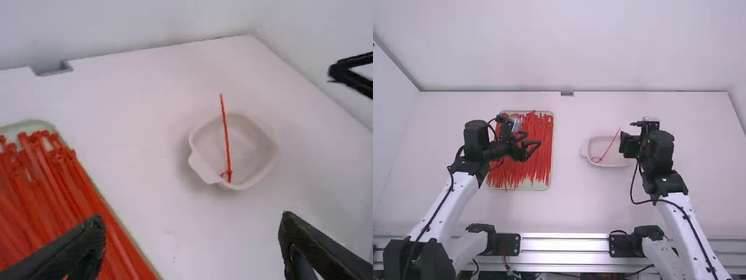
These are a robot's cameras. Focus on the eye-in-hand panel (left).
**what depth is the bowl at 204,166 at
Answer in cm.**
It's roughly 36.1 centimetres from the lens.

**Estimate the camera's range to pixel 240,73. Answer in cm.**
It's roughly 69.2 centimetres from the lens.

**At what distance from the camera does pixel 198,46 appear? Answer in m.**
About 0.703 metres from the camera.

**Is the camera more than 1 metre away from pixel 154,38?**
Nope.

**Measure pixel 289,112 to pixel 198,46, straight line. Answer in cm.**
The distance is about 33.8 centimetres.

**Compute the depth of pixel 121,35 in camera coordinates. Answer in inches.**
I'd say 20.5 inches.

